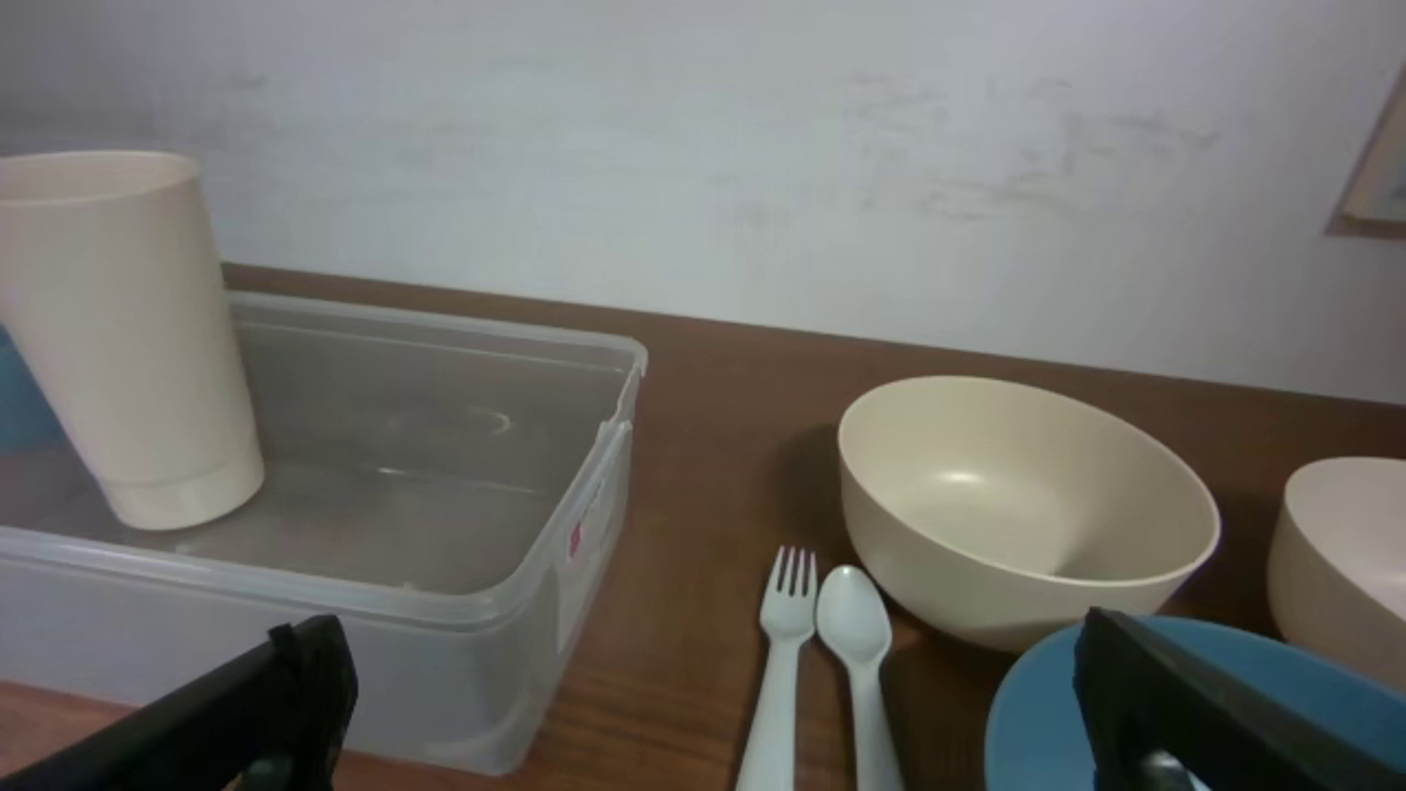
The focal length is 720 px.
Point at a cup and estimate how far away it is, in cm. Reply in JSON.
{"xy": [115, 310], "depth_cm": 30.1}
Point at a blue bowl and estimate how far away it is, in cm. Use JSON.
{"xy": [1038, 745], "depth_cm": 22.7}
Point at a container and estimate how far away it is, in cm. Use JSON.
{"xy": [427, 526], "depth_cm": 37.4}
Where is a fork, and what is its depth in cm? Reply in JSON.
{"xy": [787, 603], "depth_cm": 33.0}
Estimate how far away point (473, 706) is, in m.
0.231
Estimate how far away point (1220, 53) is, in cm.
47.6
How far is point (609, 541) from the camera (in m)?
0.345
